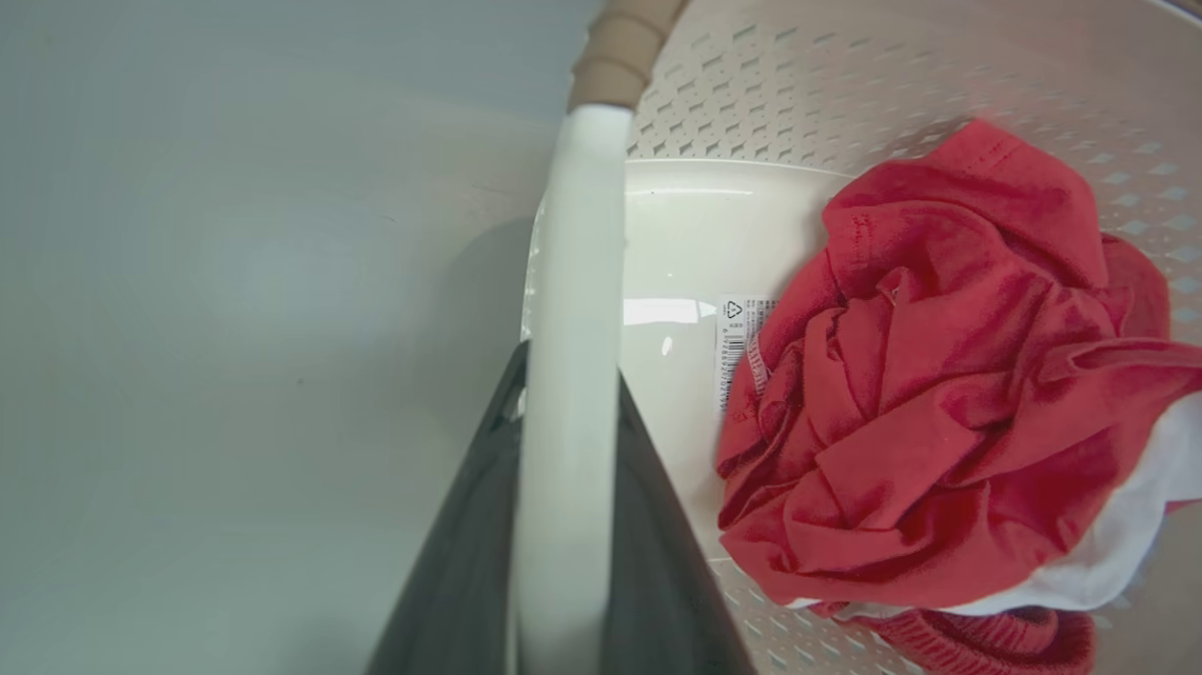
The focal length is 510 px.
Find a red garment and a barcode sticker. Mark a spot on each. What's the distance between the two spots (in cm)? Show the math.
Red garment: at (932, 443), depth ~ 16.1 cm
Barcode sticker: at (741, 314), depth ~ 21.6 cm
Gap across the image ~ 6.2 cm
Depth gap = 21.6 - 16.1 = 5.5 cm
Straight-line distance = sqrt(gap across the image**2 + depth gap**2) = sqrt(6.2**2 + 5.5**2) = 8.3 cm
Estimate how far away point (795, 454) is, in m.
0.190
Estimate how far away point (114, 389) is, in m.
0.179
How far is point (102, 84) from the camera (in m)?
0.173
